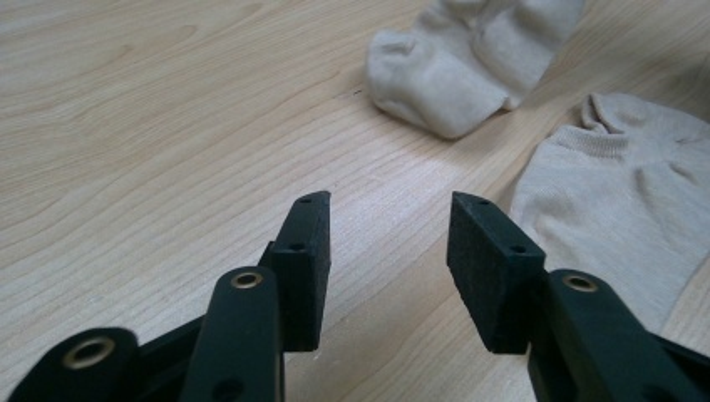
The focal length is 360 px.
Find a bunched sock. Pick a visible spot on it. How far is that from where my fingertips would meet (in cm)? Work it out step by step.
Where the fingertips would meet: pixel (386, 225), depth ≈ 11.4 cm
Bunched sock: pixel (468, 57), depth ≈ 19.1 cm
Ahead = object depth - fingertip depth = 19.1 - 11.4 = 7.7 cm
Right of the fingertips ≈ 5.0 cm
Down from the fingertips ≈ -8.3 cm
Total distance = sqrt(ahead^2 + right^2 + down^2) = sqrt(7.7^2 + 5.0^2 + (-8.3)^2) = 12.4 cm
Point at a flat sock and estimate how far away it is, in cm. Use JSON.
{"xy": [625, 208], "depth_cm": 17.4}
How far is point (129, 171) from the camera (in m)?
0.174
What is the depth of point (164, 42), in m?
0.231
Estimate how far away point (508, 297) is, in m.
0.074
